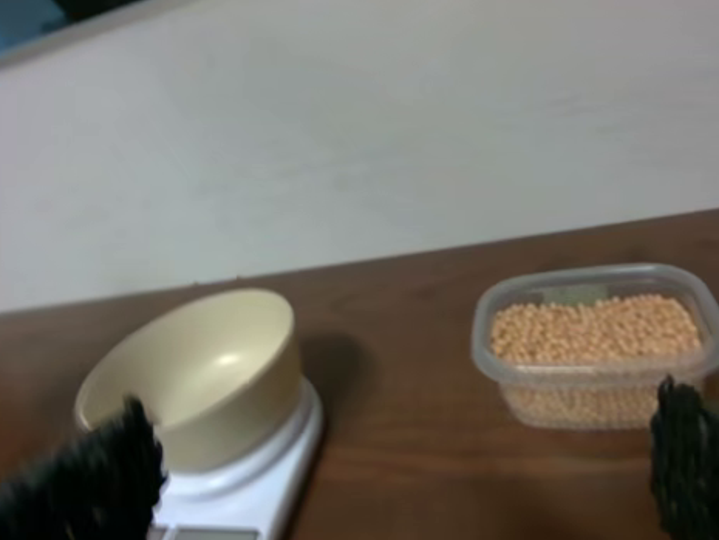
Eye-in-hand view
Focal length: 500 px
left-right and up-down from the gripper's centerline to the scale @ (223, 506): left: 120 mm, down: 229 mm
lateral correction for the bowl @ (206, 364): left
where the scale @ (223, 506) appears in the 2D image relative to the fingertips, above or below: below
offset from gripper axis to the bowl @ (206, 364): left: 173 mm, down: 203 mm
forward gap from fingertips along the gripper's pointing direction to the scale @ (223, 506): 175 mm
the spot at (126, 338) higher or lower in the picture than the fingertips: higher
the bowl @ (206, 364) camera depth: 458 mm
